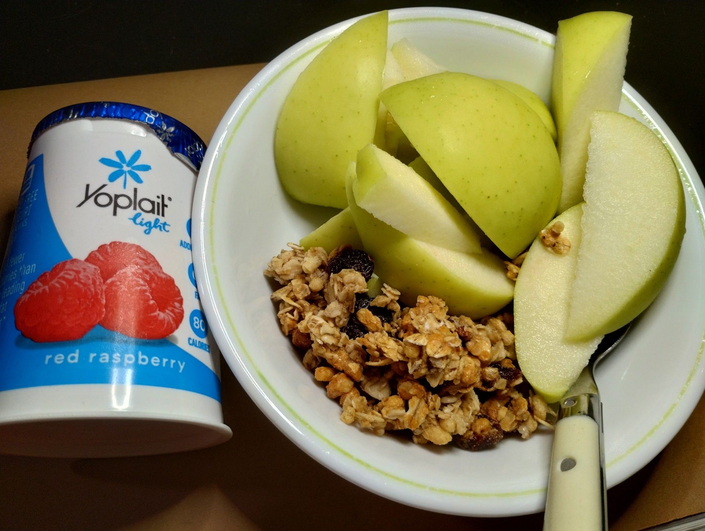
Prompt: Please estimate the real-world length of the raisin located at <480, 434>, taking its longest visible dimension. No need to be exact.
Response: About 14 mm.

Prompt: Any idea how wide the raisin located at <480, 434> is? No need to be exact.
Response: About 10 mm.

Prompt: how wide would u say the apple slice with peel located at <624, 226> is
No need to be exact.
Response: About 32 mm.

Prompt: Along the viewing direction, how far away is the apple slice with peel located at <624, 226>? No need to be exact.
Response: About 208 mm.

